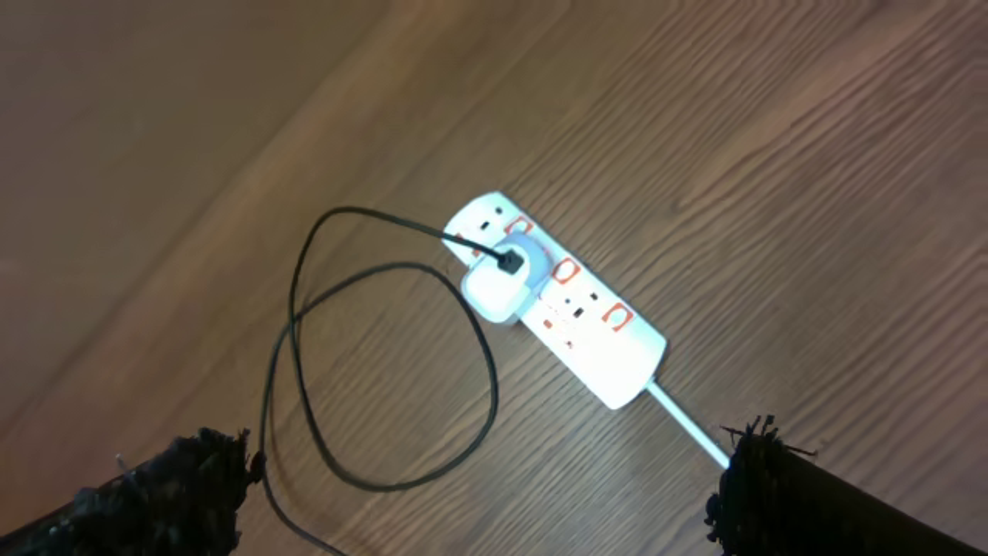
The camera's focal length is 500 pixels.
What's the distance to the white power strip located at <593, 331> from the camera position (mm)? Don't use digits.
three hundred seventy-four millimetres
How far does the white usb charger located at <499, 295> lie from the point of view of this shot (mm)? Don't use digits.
three hundred seventy-five millimetres
